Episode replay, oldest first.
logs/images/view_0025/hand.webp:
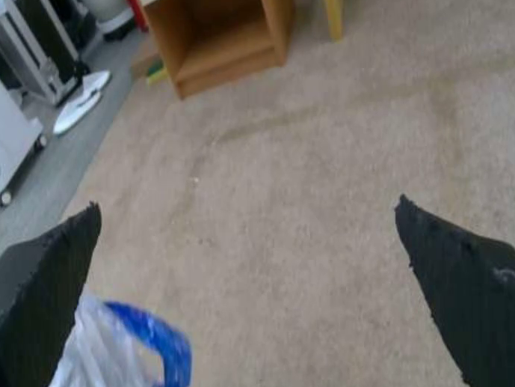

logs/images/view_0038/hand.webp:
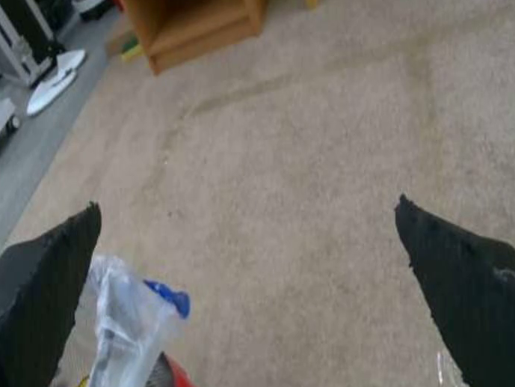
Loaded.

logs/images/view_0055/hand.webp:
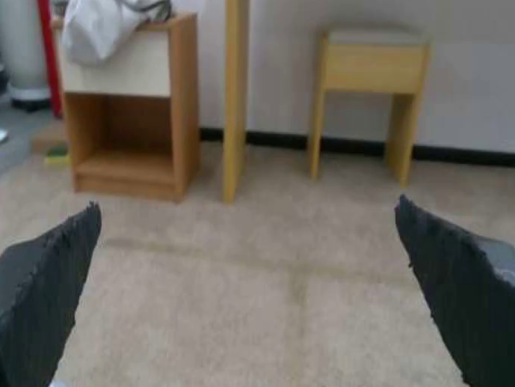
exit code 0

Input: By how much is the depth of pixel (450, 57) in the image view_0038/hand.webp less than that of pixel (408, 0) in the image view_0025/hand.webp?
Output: 34.1cm.
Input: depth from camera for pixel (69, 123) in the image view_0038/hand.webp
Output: 135.8cm.
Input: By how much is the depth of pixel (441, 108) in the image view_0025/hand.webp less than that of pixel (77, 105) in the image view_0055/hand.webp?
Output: 42.5cm.
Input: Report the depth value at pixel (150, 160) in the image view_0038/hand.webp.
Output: 98.2cm.
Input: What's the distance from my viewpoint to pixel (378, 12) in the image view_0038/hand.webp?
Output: 95.6cm.
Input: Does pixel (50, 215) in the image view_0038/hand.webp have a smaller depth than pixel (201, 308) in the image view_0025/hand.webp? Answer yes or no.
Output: No.
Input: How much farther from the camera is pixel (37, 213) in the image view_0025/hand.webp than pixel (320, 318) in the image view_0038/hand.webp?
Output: 73.5cm.
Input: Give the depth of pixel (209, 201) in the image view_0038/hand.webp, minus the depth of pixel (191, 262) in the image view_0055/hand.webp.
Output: -19.8cm.
